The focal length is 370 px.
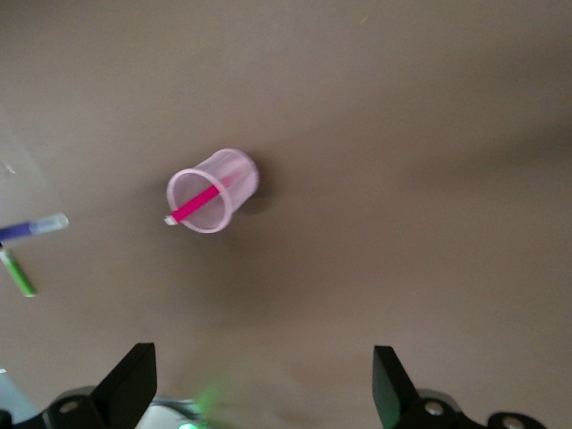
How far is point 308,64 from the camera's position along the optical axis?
442 mm

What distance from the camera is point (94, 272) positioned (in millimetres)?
787

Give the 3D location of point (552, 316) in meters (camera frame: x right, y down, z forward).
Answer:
(0.351, 0.134, 0.472)

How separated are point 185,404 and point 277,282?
1.708ft

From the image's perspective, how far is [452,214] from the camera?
0.46m

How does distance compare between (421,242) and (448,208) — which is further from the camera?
(421,242)

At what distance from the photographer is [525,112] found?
386 millimetres

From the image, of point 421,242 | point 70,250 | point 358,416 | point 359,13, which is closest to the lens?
point 359,13

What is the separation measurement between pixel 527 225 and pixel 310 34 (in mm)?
344

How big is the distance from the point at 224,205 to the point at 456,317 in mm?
367

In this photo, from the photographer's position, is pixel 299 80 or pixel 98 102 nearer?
pixel 299 80

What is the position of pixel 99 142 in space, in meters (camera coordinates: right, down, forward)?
(-0.310, -0.120, 0.617)

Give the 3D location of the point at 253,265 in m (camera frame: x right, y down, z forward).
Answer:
(-0.054, 0.086, 0.618)

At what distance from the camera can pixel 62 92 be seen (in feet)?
1.96

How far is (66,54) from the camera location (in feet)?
1.84

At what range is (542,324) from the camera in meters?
0.48

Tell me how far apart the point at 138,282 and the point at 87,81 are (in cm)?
38.8

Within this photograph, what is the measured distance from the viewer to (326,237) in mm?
541

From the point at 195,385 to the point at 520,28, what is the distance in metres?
0.88

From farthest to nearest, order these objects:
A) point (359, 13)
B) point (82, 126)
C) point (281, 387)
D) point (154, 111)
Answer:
1. point (281, 387)
2. point (82, 126)
3. point (154, 111)
4. point (359, 13)

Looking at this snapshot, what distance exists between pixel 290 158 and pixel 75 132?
15.22 inches

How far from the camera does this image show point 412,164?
0.45 m

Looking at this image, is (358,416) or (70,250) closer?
(358,416)
